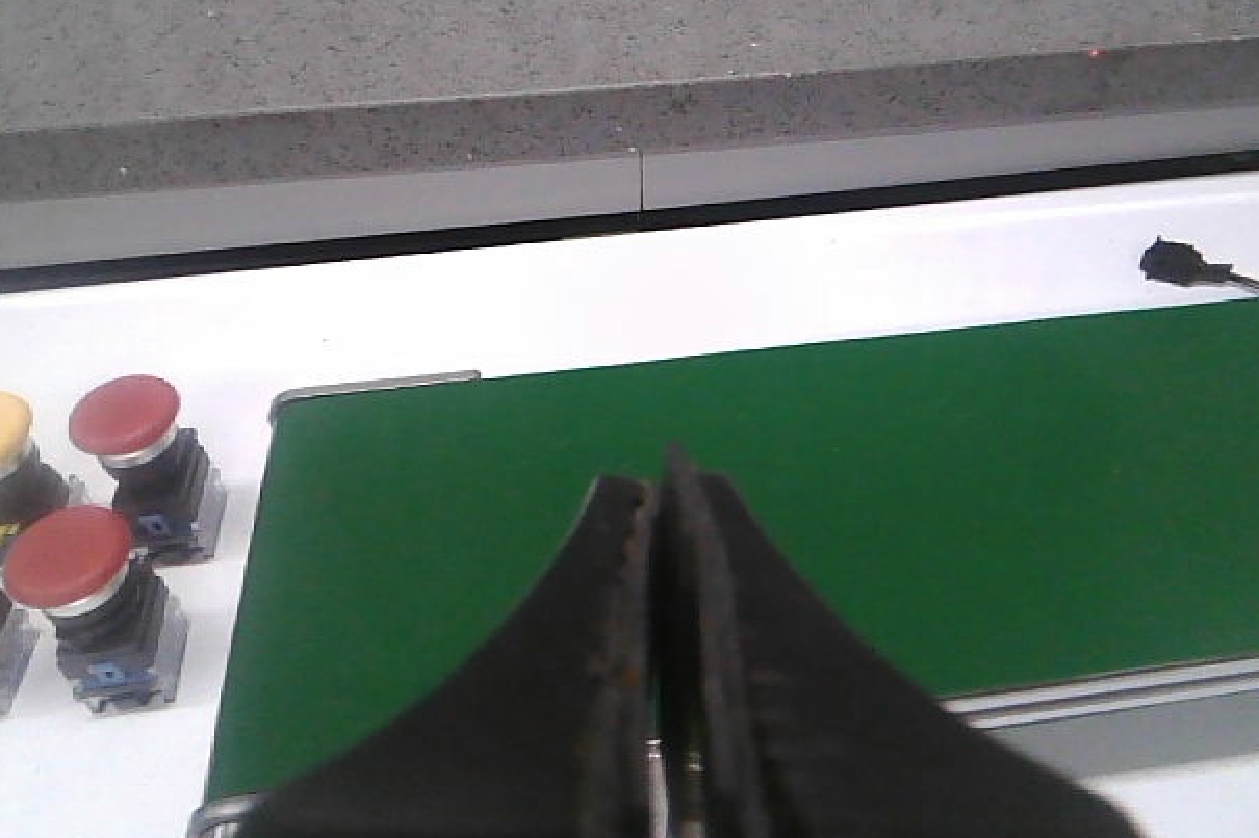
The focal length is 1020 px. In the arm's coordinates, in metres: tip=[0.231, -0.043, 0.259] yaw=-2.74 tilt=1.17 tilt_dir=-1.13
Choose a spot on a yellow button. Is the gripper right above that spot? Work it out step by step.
Yellow button: at (3, 431)
Going straight down, the gripper lands: below the image
Gap right in the image ~ -0.247 m
Gap up in the image ~ 0.179 m
Image right, in the arm's axes = (cos(yaw), sin(yaw)) = (cos(-2.74), sin(-2.74)) = (-0.920, -0.391)
Image up, in the arm's axes = (-sin(yaw), cos(yaw)) = (0.391, -0.920)
Move = gap right * image right + gap up * image up = -0.247 * (-0.920, -0.391) + 0.179 * (0.391, -0.920) = (0.297, -0.068) m
Target = tip + move = (0.231, -0.043) + (0.297, -0.068) = (0.528, -0.111) m
Distance to move = sqrt(0.297**2 + (-0.068)**2) = 0.305 m
Lined up (within 0.02 m)? 0.305 >= 0.02, so no
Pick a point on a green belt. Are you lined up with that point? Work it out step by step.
Green belt: at (947, 481)
Going straight down, the gripper lands: below the image
Gap right in the image ~ 0.092 m
Gap up in the image ~ 0.160 m
Image right, in the arm's axes = (cos(yaw), sin(yaw)) = (cos(-2.74), sin(-2.74)) = (-0.920, -0.391)
Image up, in the arm's axes = (-sin(yaw), cos(yaw)) = (0.391, -0.920)
Move = gap right * image right + gap up * image up = 0.092 * (-0.920, -0.391) + 0.160 * (0.391, -0.920) = (-0.022, -0.183) m
Target = tip + move = (0.231, -0.043) + (-0.022, -0.183) = (0.209, -0.226) m
Distance to move = sqrt((-0.022)**2 + (-0.183)**2) = 0.184 m
Lined up (within 0.02 m)? 0.184 >= 0.02, so no
